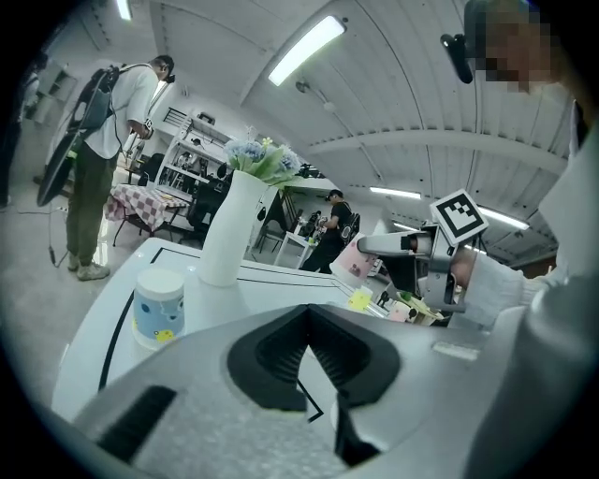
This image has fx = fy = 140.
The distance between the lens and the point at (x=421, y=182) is 253.1 centimetres.
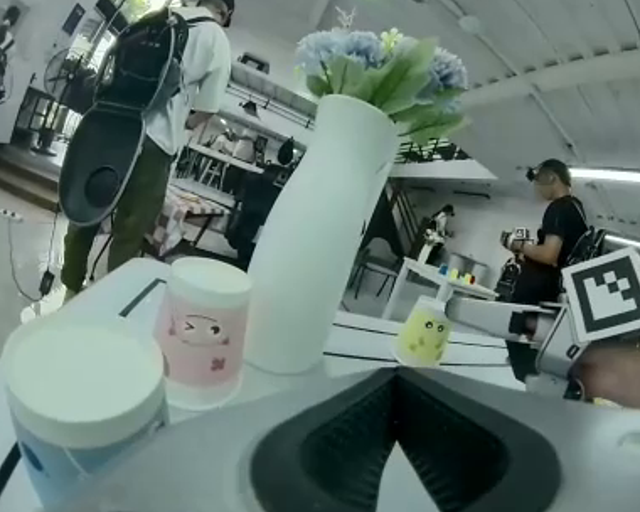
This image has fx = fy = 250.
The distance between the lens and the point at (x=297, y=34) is 254.4 centimetres.
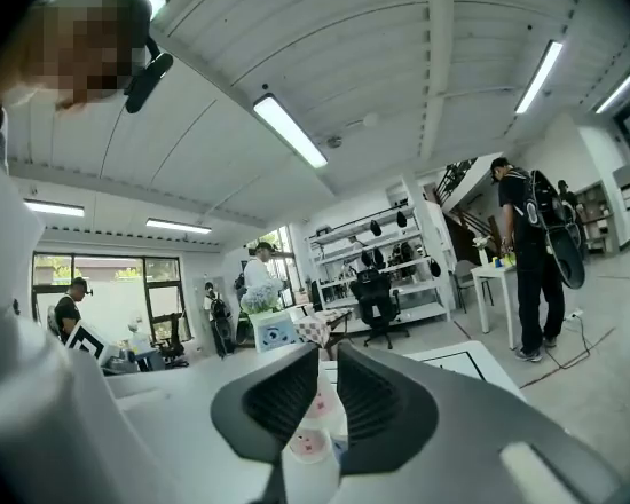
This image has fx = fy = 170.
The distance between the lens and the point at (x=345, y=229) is 305.2 centimetres.
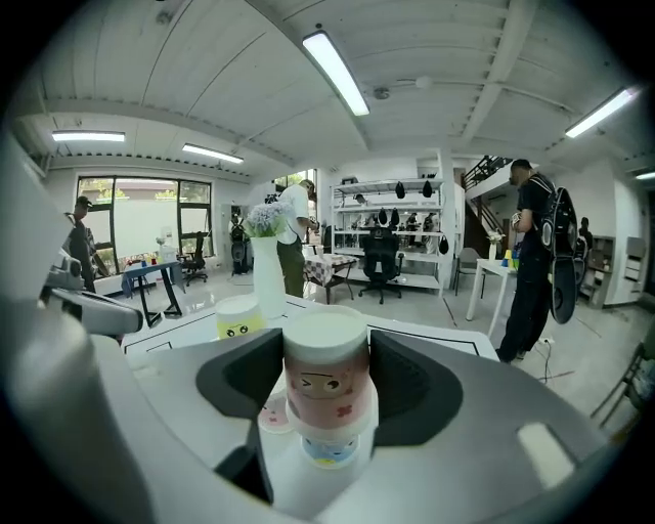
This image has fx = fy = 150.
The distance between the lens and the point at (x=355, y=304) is 213.3 centimetres.
